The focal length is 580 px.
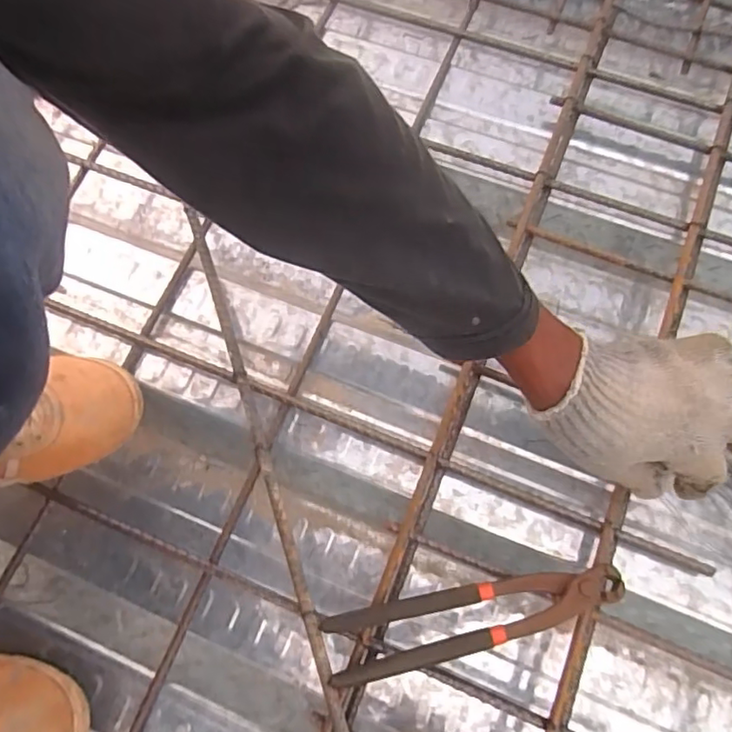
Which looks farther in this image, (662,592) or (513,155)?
(513,155)

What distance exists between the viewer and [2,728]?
0.390 metres

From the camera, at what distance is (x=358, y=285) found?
336 mm

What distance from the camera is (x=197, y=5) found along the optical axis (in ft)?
0.727

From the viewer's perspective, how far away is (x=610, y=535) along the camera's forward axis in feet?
1.466

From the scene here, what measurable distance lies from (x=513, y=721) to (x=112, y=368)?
451mm

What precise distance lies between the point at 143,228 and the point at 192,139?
427 mm

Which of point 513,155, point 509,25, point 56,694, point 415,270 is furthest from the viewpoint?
point 509,25

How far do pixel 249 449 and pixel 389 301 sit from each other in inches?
9.87

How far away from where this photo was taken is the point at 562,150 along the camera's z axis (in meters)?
0.581

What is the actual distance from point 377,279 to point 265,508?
28.5cm

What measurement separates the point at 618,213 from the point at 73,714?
1.997 ft

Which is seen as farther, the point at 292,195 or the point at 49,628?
the point at 49,628

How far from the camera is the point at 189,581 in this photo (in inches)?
20.29

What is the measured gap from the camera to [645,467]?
0.379 m

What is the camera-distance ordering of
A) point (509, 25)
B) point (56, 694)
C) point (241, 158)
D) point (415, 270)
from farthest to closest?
point (509, 25), point (56, 694), point (415, 270), point (241, 158)

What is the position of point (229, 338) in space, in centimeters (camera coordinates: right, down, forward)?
(-12.1, -2.4, 50.8)

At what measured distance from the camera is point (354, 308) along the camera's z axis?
0.614 m

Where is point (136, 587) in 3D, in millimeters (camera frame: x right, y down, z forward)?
(-204, 197, 512)

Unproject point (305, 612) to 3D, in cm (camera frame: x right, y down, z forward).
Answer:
(-4.5, 18.4, 43.0)

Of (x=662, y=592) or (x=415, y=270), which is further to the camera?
(x=662, y=592)

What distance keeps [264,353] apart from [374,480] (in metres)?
0.154

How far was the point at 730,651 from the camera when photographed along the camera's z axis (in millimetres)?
452
